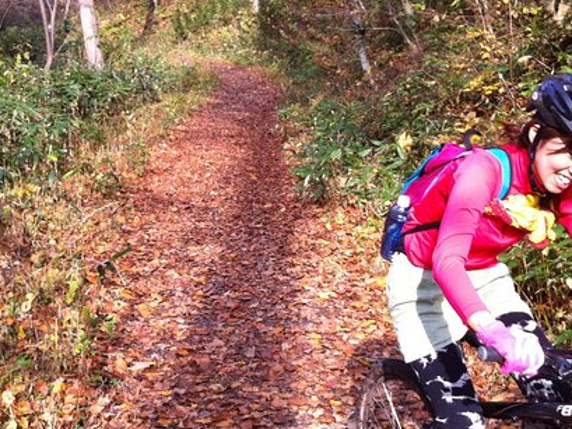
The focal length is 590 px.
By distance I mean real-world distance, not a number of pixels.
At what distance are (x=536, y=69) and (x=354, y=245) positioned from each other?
317 centimetres

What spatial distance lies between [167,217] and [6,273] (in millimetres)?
2999

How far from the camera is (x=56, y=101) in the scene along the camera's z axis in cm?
976

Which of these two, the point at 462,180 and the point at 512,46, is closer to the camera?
the point at 462,180

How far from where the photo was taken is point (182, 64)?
19.8 metres

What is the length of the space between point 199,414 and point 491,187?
2947 millimetres

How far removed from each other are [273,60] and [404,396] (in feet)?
66.7

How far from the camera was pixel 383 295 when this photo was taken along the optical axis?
6.19 metres

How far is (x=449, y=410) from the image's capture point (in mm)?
2661

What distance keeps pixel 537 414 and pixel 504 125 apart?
123cm

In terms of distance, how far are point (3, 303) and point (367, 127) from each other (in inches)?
265

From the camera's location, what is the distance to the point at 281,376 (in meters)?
4.92

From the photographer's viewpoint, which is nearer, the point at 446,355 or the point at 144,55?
the point at 446,355

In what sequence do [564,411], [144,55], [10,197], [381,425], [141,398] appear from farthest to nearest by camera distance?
[144,55], [10,197], [141,398], [381,425], [564,411]

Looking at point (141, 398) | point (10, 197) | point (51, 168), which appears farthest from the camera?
point (51, 168)

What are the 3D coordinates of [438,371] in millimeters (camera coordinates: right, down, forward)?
(690, 715, 2726)

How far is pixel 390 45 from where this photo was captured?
48.1 feet

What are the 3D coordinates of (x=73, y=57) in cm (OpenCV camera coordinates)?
(-554, -407, 1535)

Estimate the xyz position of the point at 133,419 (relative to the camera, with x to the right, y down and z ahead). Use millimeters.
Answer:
(-1124, 1515, 4257)

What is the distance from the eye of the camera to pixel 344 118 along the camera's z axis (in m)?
11.1

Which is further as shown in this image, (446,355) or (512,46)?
(512,46)

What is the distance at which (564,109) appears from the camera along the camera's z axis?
2.30 metres

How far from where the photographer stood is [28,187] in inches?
272
